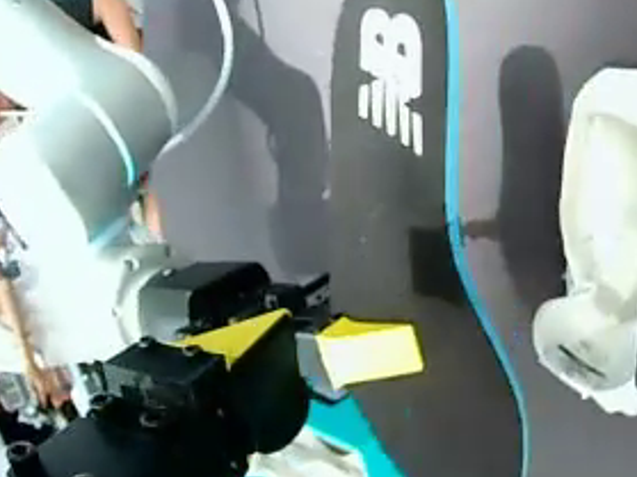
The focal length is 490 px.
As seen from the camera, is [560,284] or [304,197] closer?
[560,284]

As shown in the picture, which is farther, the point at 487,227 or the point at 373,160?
the point at 487,227

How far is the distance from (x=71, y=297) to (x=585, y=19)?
464 mm

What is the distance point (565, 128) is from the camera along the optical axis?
35.5 cm

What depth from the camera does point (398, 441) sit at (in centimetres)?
22.4

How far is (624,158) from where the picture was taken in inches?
10.66

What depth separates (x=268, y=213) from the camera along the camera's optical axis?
683 mm

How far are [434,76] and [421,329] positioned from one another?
0.100m

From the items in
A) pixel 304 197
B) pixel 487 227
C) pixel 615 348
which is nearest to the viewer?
pixel 615 348

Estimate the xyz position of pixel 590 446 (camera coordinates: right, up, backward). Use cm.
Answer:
(25.9, -23.5, -41.9)

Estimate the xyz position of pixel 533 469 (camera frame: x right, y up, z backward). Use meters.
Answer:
(0.221, -0.281, -0.481)

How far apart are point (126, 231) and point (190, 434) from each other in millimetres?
325

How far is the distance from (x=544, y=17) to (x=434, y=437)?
336mm

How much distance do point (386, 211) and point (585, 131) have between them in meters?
0.180

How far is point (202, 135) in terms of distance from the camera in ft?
2.540

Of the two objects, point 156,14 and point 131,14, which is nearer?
point 156,14

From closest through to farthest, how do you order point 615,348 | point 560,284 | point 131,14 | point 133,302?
point 615,348 < point 133,302 < point 560,284 < point 131,14

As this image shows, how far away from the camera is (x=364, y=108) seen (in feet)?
0.612

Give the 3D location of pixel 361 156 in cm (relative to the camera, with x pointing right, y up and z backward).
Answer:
(1.7, 3.3, -19.1)

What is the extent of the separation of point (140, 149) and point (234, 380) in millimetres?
311

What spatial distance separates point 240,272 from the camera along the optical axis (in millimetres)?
280

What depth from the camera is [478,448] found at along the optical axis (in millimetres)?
190

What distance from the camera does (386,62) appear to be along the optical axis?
176mm
